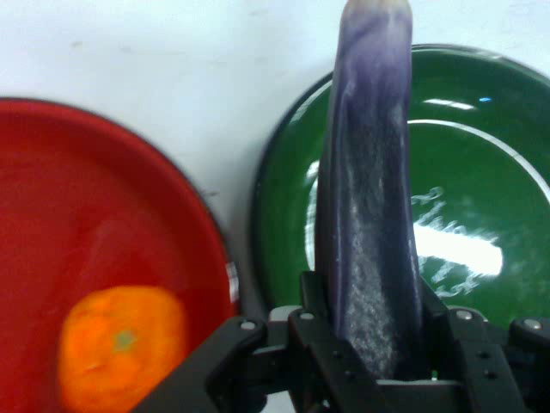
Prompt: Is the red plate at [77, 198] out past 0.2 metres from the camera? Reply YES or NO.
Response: YES.

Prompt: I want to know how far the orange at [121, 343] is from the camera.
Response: The range from the camera to the orange at [121, 343] is 0.224 metres.

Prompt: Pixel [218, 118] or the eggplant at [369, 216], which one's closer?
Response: Of pixel [218, 118] and the eggplant at [369, 216], the one nearer the lens is the eggplant at [369, 216].

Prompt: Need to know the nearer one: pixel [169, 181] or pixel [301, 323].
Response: Between pixel [301, 323] and pixel [169, 181], the nearer to the camera turns out to be pixel [301, 323].

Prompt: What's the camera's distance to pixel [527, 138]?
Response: The estimated depth of pixel [527, 138] from the camera is 0.326 metres.

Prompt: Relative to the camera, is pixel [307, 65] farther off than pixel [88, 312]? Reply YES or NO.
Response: YES.

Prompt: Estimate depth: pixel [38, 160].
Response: The estimated depth of pixel [38, 160] from the camera is 0.290 metres.

